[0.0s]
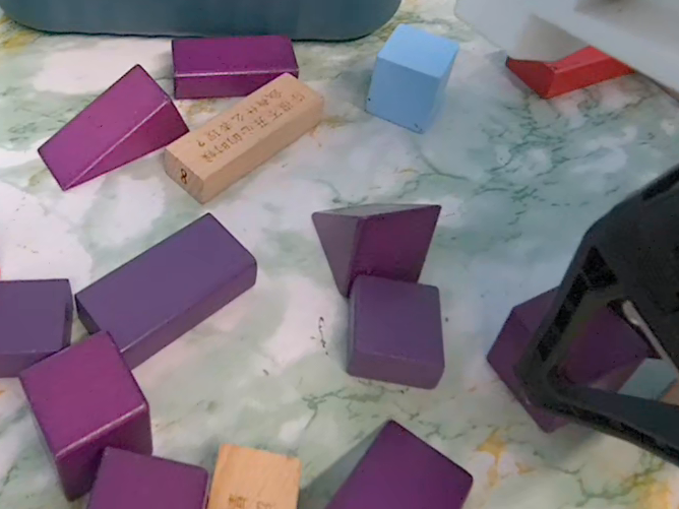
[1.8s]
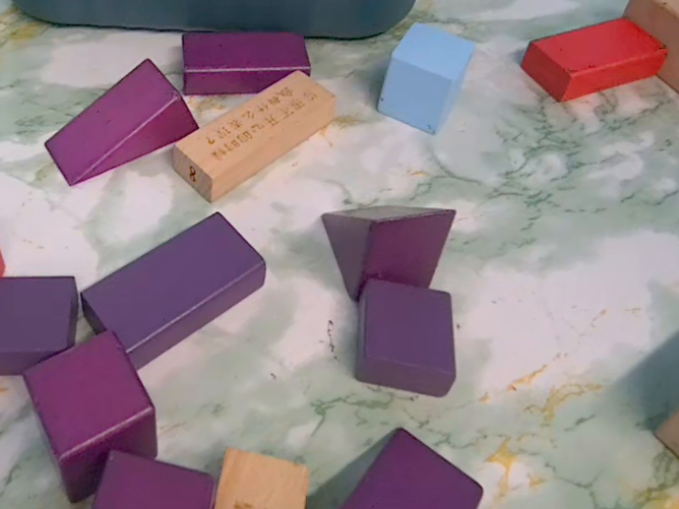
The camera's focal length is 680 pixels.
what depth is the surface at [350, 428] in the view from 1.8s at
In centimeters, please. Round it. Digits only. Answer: 23
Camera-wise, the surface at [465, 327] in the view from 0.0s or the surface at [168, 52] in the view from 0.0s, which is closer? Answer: surface at [465, 327] in the view from 0.0s
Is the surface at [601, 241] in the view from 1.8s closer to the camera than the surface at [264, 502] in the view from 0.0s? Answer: No
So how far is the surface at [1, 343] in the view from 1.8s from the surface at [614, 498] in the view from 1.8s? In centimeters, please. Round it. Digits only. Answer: 19
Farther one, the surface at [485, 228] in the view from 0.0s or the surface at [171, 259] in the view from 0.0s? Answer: surface at [485, 228] in the view from 0.0s
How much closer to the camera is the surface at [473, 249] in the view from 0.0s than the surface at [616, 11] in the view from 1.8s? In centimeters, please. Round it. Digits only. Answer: 12
